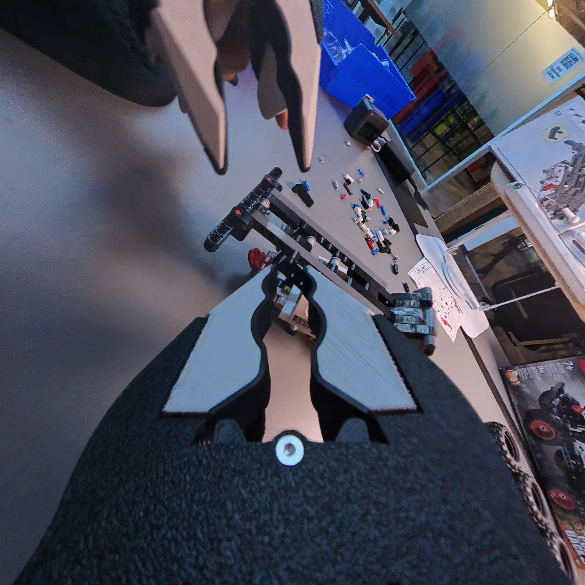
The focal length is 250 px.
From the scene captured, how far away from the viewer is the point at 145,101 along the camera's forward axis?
0.221m

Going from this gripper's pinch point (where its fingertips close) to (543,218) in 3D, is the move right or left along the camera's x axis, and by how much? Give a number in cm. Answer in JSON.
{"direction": "right", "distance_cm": 38.1}

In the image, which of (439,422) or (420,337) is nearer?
(439,422)

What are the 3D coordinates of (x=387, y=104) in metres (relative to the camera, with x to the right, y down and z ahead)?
(0.251, -0.497, 0.651)

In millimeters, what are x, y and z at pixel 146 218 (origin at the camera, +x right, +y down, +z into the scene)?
(-107, -54, 180)

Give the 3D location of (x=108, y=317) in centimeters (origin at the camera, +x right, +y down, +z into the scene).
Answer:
(-10.6, 1.4, 14.1)

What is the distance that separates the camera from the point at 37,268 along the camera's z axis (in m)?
0.132

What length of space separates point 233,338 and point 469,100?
511.0 centimetres

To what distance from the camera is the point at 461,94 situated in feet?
12.123

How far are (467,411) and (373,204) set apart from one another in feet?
1.379

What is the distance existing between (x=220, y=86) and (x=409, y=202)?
1.897ft

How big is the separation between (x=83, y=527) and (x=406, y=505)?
0.192 feet

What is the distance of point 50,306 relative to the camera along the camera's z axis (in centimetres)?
12.8

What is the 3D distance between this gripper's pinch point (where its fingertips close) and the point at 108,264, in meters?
0.114

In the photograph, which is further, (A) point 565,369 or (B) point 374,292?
(A) point 565,369

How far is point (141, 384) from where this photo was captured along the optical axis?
0.069 metres

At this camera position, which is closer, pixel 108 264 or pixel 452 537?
pixel 452 537

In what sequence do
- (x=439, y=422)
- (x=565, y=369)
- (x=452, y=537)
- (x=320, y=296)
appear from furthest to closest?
(x=565, y=369), (x=320, y=296), (x=439, y=422), (x=452, y=537)

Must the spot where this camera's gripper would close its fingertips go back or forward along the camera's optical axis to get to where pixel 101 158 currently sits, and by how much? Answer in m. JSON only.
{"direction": "forward", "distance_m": 0.026}

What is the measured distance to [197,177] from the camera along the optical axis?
227 millimetres

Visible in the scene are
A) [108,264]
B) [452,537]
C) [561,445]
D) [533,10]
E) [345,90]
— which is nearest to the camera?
[452,537]

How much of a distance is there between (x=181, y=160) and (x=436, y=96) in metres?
5.411

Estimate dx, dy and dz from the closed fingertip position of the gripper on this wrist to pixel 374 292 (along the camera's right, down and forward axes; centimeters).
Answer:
(6.2, 1.5, 3.4)

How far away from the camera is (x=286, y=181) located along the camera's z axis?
311mm

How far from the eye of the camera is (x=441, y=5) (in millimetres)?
3719

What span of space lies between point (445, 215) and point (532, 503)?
263.8 cm

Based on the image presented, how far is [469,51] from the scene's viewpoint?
11.399 ft
